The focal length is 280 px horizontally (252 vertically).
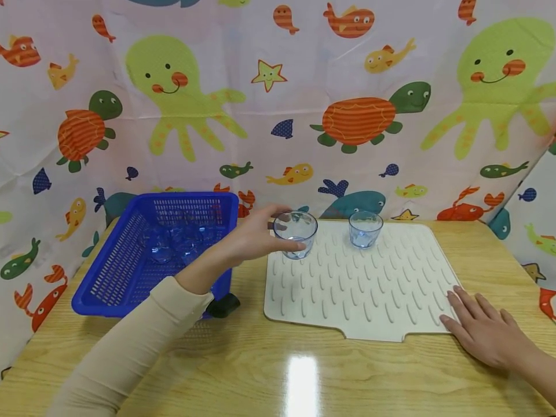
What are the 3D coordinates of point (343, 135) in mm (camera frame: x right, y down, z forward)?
(136, -170, 601)

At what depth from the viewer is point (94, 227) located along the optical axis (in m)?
0.677

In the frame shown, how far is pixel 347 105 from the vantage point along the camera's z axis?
0.557 m

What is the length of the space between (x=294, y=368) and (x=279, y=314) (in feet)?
0.347

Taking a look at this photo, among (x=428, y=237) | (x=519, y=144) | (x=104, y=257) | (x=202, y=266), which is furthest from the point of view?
(x=428, y=237)

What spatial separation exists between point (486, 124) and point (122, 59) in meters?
0.708

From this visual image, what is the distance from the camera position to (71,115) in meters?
0.535

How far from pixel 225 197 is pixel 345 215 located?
0.317 metres

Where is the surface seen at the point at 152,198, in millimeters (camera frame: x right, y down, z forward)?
(-322, -30, 700)

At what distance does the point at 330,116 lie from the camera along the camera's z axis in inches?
22.87

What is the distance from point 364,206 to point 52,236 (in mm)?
707

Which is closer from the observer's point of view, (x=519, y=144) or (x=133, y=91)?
(x=133, y=91)

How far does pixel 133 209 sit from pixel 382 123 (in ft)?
1.963

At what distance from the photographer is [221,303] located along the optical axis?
1.271 feet

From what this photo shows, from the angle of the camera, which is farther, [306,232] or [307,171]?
[307,171]

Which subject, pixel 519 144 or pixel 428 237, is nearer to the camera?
pixel 519 144

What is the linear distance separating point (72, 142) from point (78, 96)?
0.104m

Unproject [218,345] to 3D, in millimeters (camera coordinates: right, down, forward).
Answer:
(-108, 277, 504)

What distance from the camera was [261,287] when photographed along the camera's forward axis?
0.592 meters

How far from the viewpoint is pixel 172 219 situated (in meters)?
0.687

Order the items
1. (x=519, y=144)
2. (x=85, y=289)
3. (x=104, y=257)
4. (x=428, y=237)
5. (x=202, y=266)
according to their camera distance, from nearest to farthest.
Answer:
(x=202, y=266) < (x=85, y=289) < (x=104, y=257) < (x=519, y=144) < (x=428, y=237)

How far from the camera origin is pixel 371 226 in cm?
67.6

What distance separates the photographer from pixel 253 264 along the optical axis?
63.4 cm
